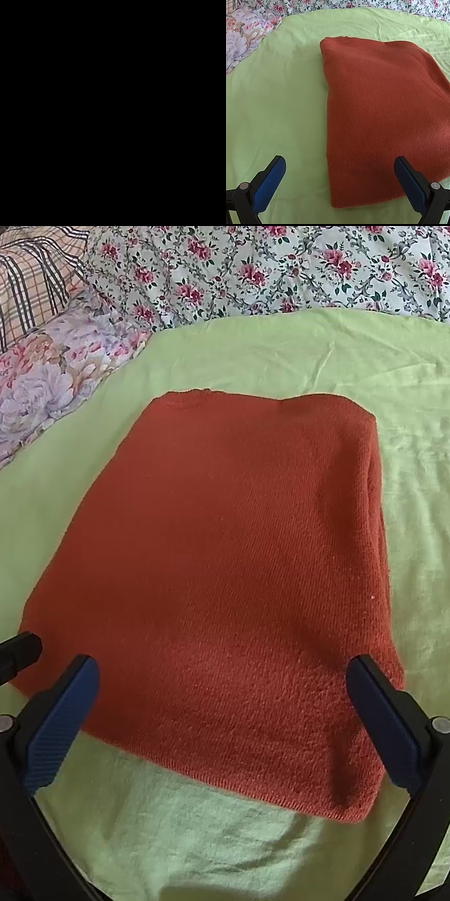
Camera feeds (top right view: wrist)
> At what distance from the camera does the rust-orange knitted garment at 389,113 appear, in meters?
0.168 m
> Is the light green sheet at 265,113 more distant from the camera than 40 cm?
No
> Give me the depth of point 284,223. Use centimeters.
12.1 cm
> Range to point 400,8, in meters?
0.431 m
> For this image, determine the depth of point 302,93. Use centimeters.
25.9 cm
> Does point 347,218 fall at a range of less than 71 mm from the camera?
No
